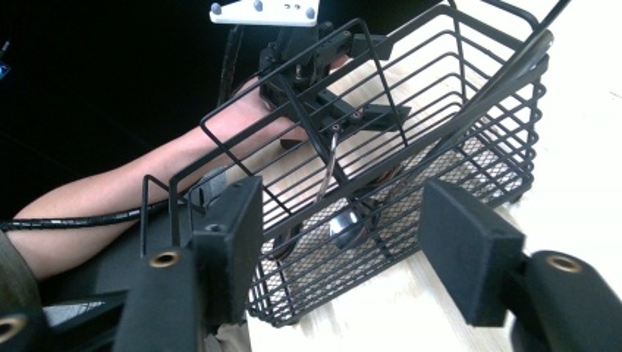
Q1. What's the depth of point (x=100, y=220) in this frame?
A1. I'd say 31.4 centimetres.

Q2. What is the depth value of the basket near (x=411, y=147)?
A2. About 13.8 centimetres from the camera.

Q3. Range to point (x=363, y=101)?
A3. Around 35.9 centimetres.

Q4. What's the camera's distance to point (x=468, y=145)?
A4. It's 26.9 centimetres away.

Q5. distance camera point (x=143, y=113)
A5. Depth: 112.6 centimetres.

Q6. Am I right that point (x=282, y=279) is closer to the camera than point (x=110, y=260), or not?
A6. Yes

